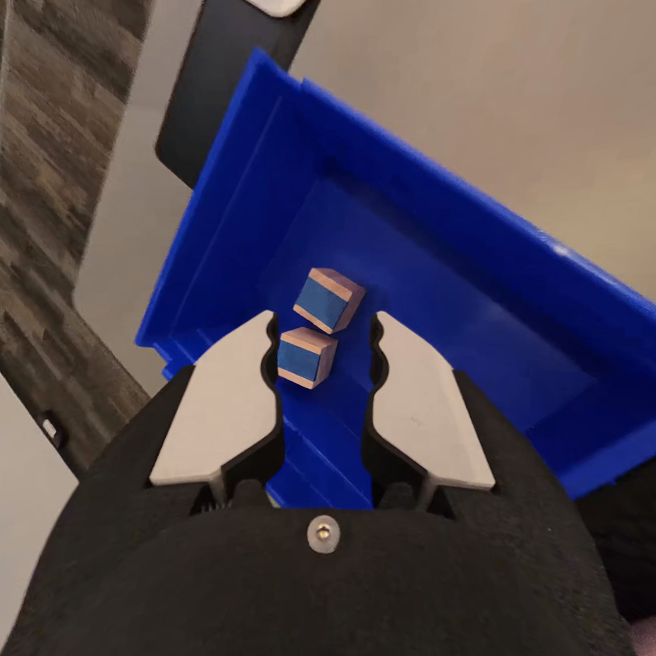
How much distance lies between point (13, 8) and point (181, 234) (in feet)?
8.580

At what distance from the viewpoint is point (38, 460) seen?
1.999 meters

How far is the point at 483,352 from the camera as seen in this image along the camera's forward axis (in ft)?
0.722

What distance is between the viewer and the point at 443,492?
61 mm

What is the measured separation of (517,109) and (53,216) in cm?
235.1

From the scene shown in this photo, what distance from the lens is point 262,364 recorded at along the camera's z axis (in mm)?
93

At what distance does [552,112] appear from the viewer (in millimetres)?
185

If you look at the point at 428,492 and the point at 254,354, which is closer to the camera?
the point at 428,492

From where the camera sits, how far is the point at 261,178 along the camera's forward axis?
20.5 centimetres

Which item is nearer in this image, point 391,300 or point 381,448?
point 381,448

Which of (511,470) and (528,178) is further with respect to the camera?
(528,178)

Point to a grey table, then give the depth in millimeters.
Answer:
[504, 63], 191 millimeters

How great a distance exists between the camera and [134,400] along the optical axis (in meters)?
1.661

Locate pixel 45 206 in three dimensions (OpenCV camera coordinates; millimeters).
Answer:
(-1680, -719, 1714)

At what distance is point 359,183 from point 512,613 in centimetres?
25.3

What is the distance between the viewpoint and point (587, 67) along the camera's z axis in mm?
175

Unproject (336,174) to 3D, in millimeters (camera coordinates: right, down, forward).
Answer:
(7, -129, 244)

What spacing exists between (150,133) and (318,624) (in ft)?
1.406
